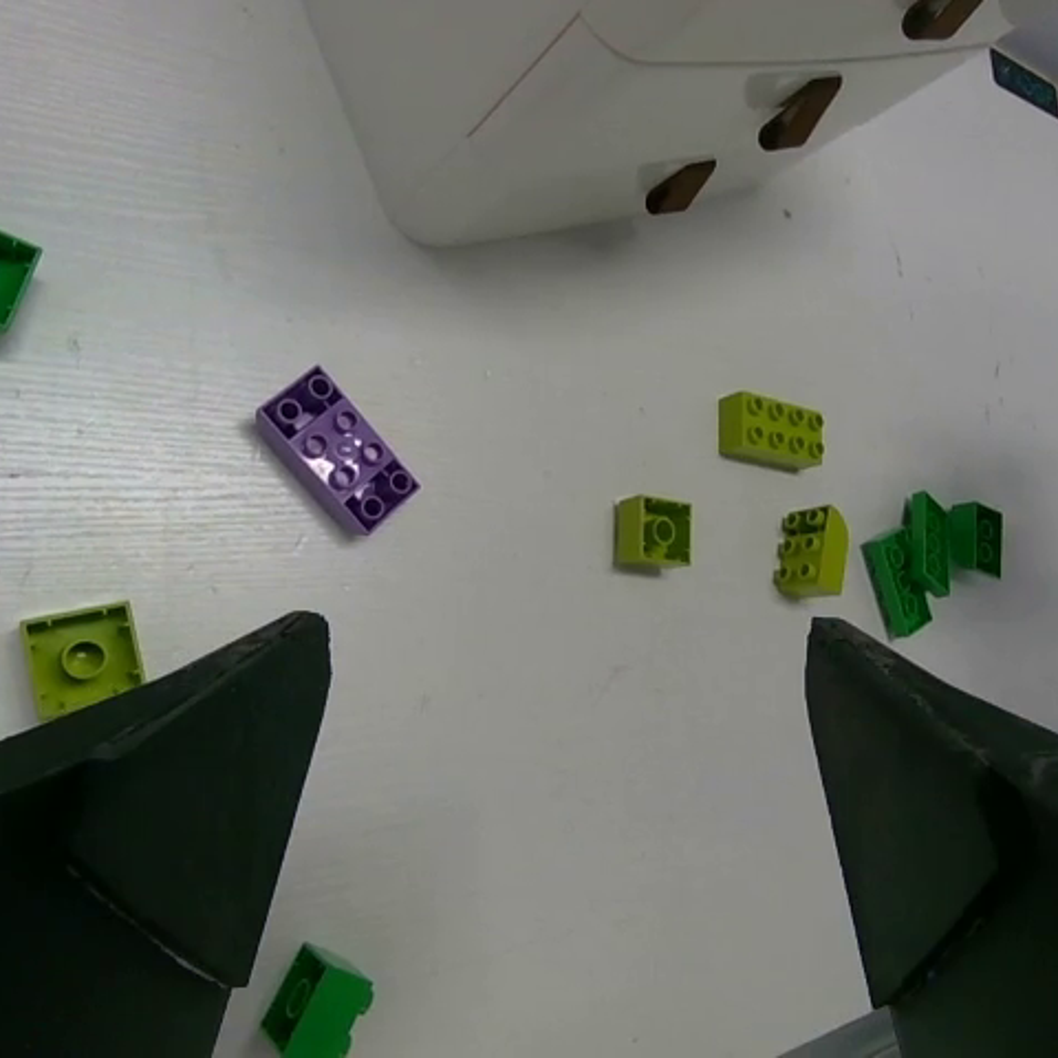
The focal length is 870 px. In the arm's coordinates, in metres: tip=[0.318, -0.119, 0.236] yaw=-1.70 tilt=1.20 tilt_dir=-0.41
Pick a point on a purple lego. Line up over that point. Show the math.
Purple lego: pixel (314, 428)
Spot straight below the gripper: (236, 684)
Gap right in the picture ~ 0.015 m
Gap up in the picture ~ 0.098 m
Picture right, in the arm's axes = (cos(yaw), sin(yaw)) = (cos(-1.70), sin(-1.70)) = (-0.129, -0.992)
Picture up, in the arm's axes = (-sin(yaw), cos(yaw)) = (0.992, -0.129)
Move = gap right * picture right + gap up * picture up = 0.015 * (-0.129, -0.992) + 0.098 * (0.992, -0.129) = (0.095, -0.028) m
Goal = tip + move = (0.318, -0.119) + (0.095, -0.028) = (0.413, -0.147) m
Length of the move = sqrt(0.095**2 + (-0.028)**2) = 0.099 m
Lined up before the move (within 0.02 m)? 0.099 >= 0.02, so no
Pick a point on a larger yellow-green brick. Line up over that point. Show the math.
Larger yellow-green brick: pixel (765, 430)
Spot straight below the gripper: (236, 684)
Gap right in the picture ~ 0.256 m
Gap up in the picture ~ 0.146 m
Picture right, in the arm's axes = (cos(yaw), sin(yaw)) = (cos(-1.70), sin(-1.70)) = (-0.129, -0.992)
Picture up, in the arm's axes = (-sin(yaw), cos(yaw)) = (0.992, -0.129)
Move = gap right * picture right + gap up * picture up = 0.256 * (-0.129, -0.992) + 0.146 * (0.992, -0.129) = (0.112, -0.273) m
Goal = tip + move = (0.318, -0.119) + (0.112, -0.273) = (0.430, -0.392) m
Length of the move = sqrt(0.112**2 + (-0.273)**2) = 0.295 m
Lined up before the move (within 0.02 m)? 0.295 >= 0.02, so no
